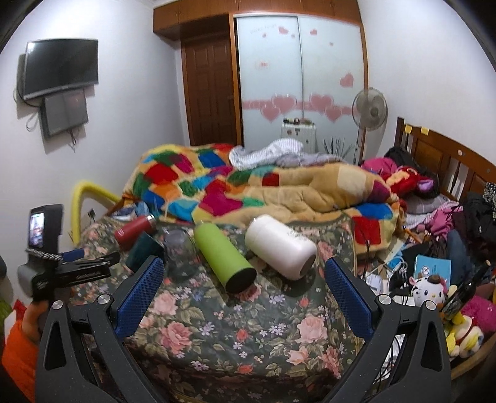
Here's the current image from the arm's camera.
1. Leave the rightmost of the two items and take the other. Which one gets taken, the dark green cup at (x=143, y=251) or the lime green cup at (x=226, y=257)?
the dark green cup
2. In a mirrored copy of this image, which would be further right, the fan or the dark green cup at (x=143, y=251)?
the dark green cup
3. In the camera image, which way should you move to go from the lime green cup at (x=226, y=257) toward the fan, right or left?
right
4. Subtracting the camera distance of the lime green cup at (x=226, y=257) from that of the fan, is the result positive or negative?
positive
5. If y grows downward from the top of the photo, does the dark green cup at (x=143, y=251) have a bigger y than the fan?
yes
